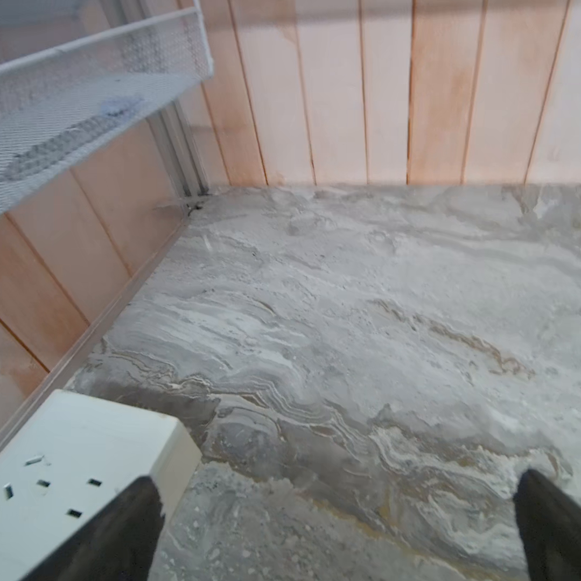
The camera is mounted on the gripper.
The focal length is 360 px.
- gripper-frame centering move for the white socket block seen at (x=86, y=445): 12 centimetres to the left; 6 centimetres down
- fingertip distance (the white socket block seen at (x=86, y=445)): 16 centimetres
